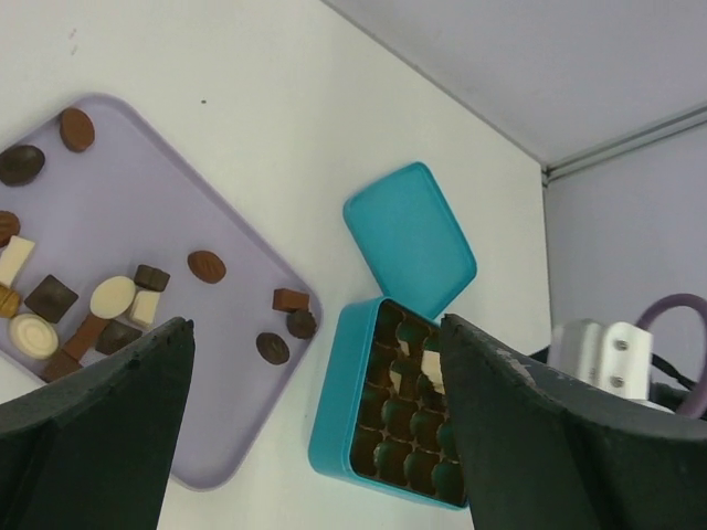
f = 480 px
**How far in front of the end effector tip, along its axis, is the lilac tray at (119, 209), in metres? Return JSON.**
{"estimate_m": 0.216}

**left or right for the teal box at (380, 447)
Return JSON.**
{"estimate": "right"}

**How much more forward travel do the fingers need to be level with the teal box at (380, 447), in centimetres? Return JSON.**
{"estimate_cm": 7.6}

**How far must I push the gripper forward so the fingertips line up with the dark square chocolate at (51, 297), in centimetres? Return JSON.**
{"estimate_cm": 12.1}

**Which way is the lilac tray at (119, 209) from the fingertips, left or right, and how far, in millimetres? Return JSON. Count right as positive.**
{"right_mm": -168}

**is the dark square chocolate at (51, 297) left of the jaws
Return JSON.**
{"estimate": true}

